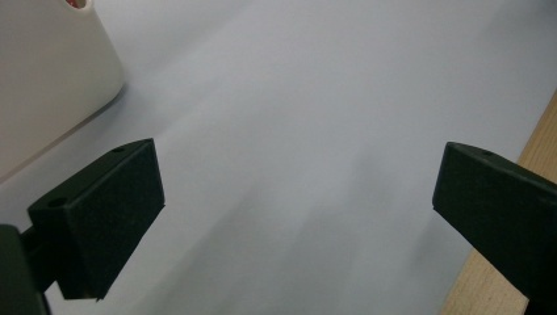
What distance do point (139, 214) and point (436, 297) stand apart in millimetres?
114

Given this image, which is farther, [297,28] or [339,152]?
[297,28]

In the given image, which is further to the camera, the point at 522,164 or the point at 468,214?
the point at 522,164

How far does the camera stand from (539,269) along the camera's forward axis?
0.198 ft

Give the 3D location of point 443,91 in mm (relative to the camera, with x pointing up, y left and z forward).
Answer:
(40, -98, 168)

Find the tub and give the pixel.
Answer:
(53, 79)

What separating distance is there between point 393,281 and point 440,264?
22 mm

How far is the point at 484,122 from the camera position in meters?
0.16

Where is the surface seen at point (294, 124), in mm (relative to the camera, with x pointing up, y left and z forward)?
(18, -9, 156)

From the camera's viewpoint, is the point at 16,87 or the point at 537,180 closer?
the point at 537,180

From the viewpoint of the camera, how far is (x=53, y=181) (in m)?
0.14

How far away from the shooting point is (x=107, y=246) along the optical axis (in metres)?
0.07

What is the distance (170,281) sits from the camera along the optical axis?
116 mm

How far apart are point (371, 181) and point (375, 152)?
0.056 ft

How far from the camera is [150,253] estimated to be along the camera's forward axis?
122 millimetres

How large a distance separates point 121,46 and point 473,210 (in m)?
0.22

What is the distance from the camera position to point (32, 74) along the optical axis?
0.12 meters

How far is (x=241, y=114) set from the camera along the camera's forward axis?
0.525ft
